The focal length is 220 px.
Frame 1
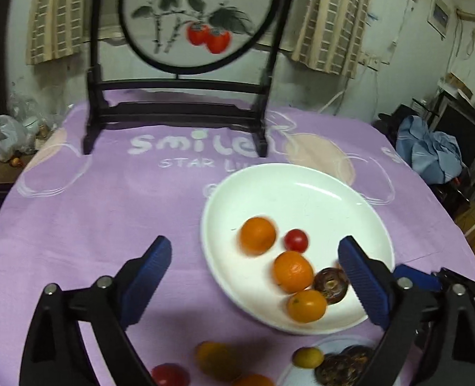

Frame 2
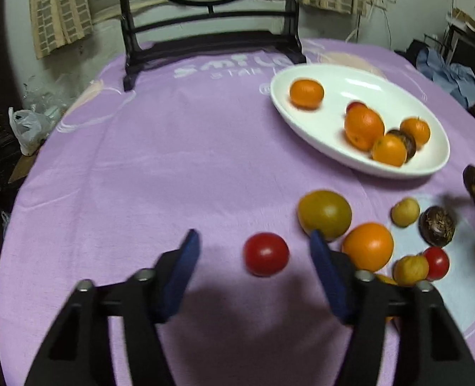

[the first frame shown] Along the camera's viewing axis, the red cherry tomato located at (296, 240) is 238 millimetres out.
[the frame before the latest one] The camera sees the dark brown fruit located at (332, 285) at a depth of 200 millimetres.
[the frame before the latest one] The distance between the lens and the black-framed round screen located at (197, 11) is 254 millimetres.
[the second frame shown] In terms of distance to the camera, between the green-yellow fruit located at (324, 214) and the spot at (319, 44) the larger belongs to the spot at (319, 44).
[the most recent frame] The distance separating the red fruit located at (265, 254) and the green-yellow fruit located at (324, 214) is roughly 46 millimetres.
